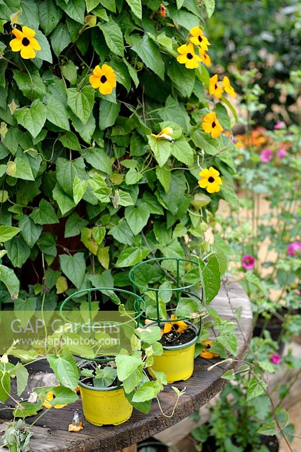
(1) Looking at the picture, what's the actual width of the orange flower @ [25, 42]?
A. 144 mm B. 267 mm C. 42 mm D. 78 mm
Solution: C
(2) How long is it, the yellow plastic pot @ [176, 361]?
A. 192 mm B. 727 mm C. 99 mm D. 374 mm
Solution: C
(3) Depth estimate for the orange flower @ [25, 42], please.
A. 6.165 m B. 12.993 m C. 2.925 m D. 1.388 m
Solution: D
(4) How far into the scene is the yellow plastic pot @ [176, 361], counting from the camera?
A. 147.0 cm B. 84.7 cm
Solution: A
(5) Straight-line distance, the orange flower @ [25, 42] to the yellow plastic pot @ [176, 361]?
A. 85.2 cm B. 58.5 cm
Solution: B
